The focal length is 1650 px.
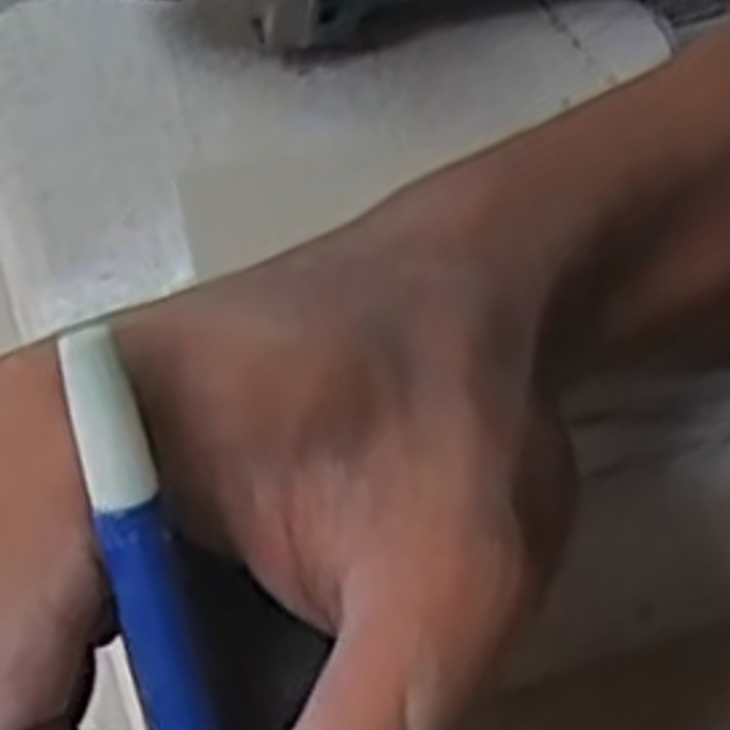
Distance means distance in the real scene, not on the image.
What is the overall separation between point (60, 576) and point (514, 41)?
0.275 meters

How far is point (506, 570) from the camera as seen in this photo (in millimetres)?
238

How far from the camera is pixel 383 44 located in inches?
17.72

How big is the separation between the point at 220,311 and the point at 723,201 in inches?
4.37

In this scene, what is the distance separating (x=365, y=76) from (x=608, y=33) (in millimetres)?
73

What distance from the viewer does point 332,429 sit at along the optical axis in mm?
244

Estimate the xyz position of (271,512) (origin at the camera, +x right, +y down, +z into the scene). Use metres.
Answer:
(-0.014, 0.021, 0.244)

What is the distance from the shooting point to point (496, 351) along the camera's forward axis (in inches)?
10.31

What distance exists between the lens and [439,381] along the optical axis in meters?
0.252

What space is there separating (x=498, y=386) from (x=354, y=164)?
173mm

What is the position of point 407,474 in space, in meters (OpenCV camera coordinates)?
(0.006, 0.016, 0.243)

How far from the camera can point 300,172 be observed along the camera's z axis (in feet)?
1.363

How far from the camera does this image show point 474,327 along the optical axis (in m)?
0.262

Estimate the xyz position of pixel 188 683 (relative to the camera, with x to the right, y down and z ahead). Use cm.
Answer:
(-2.4, 4.4, 23.2)

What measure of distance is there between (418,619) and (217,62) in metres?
0.247

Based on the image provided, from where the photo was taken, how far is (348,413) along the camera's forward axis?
24.5 cm

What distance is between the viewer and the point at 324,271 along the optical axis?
26.7 centimetres

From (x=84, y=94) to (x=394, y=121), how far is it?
3.24 inches
